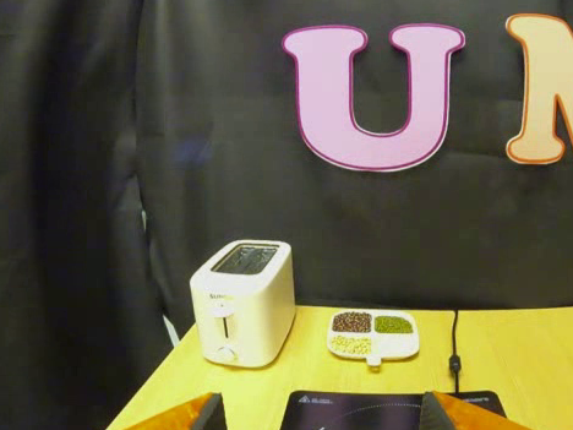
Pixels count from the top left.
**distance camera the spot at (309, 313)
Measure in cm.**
The spot at (309, 313) sits about 73.4 centimetres away.

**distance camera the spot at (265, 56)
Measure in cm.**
The spot at (265, 56) sits about 67.3 centimetres away.

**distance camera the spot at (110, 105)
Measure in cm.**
The spot at (110, 105) sits about 71.4 centimetres away.

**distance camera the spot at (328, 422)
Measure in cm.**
The spot at (328, 422) sits about 38.3 centimetres away.

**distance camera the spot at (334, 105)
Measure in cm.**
The spot at (334, 105) sits about 66.0 centimetres away.

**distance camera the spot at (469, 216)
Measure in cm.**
The spot at (469, 216) sits about 64.7 centimetres away.

